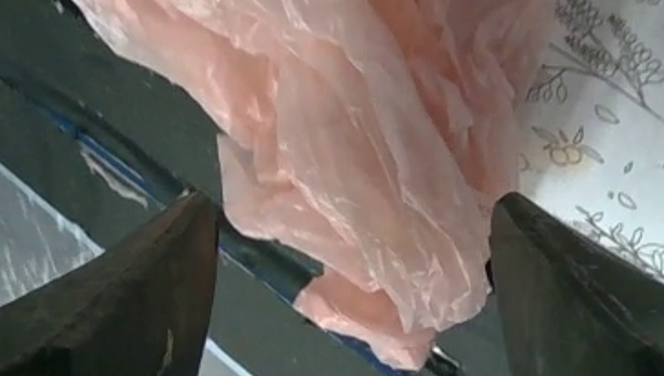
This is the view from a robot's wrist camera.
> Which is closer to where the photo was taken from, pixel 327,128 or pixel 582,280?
Should be pixel 582,280.
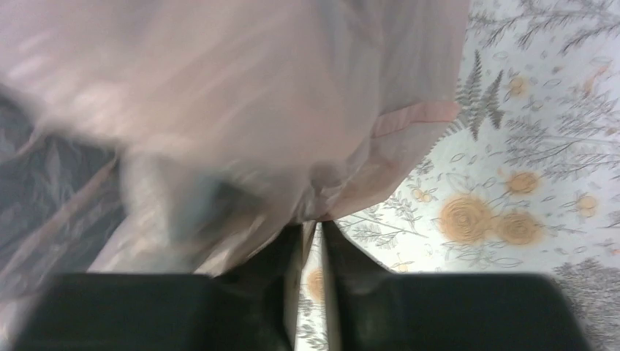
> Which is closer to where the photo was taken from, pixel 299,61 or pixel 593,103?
Should be pixel 299,61.
